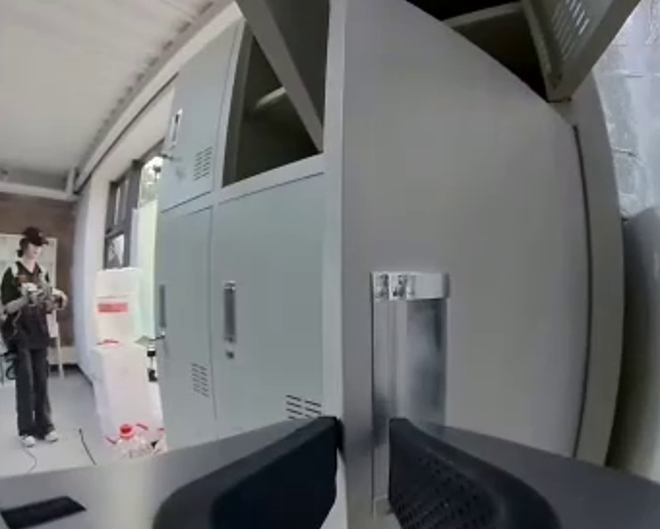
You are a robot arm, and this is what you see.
How far back from the lens is pixel <593, 444>? Tell me briefly.
That's 18.6 cm.
I want the depth gap: how far behind pixel <310, 53> is pixel <260, 183>? Tell me briefly.
I'd say 23.0 cm.
Which one is closer up, the door near <434, 223> or pixel <122, 171>? Tell me briefly.
I'd say the door near <434, 223>.
Are the camera and pixel <515, 167> separated by more than 27 cm? (Y/N)
N
